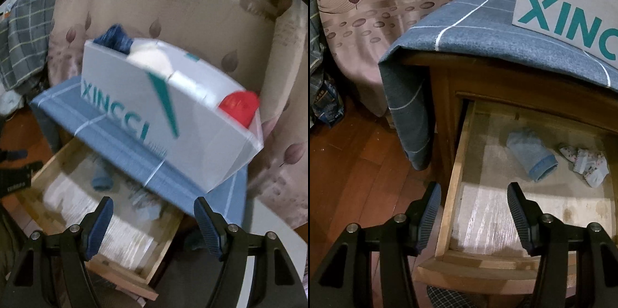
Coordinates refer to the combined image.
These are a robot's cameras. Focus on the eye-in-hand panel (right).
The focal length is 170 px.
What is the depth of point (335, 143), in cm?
56.1
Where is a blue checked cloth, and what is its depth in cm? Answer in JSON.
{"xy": [476, 32], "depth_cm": 9.8}
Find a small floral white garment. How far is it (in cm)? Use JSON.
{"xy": [588, 163], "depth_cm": 28.0}
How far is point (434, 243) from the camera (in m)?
0.42
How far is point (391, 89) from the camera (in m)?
0.14
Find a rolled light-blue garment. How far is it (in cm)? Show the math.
Location: (533, 157)
Edge pixels: (518, 161), (543, 142)
Span in the image = sqrt((543 - 518)^2 + (161 - 142)^2) = 31 px
True span: about 5.4 cm
Depth = focal length * true span / span in the image = 170 * 5.4 / 31 = 29.6 cm
